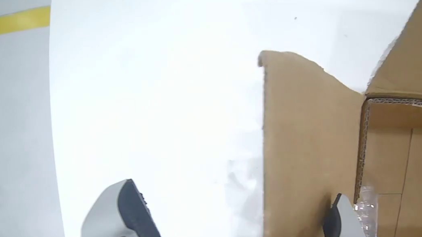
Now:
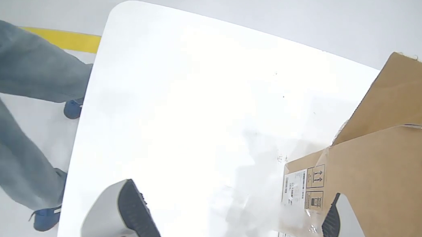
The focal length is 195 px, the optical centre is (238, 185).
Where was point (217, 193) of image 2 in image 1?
[218, 171]
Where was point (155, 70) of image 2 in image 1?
[116, 21]
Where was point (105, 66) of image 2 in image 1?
[61, 34]
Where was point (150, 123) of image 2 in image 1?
[123, 94]
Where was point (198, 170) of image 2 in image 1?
[190, 145]
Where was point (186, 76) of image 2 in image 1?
[155, 19]
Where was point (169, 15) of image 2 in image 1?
out of view
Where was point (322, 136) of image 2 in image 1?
[359, 71]
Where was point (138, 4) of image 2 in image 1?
out of view
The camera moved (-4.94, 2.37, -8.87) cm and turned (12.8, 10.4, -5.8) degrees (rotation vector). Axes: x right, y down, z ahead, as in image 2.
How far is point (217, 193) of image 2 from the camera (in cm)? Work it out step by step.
In image 1: (218, 171)
Lens distortion: small
Without the rotation = (218, 171) rotated by (-12.8, -10.4, 5.8) degrees = (180, 211)
Parallax in x = 180 − 217 = -37 px
Pixels from centre = 180 − 238 = -58 px
Depth = (focal length × move right − pixels from centre × move ahead) ÷ parallax = (195 × (-4.94) − (-58) × (-8.87)) ÷ (-37) = (-963.3 − 514.46) ÷ (-37) = -1477.76 ÷ (-37) = 39.9 cm
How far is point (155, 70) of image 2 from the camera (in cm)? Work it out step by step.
In image 1: (116, 21)
Lens distortion: too large to triangulate
Estimated depth ≈ 38.4 cm
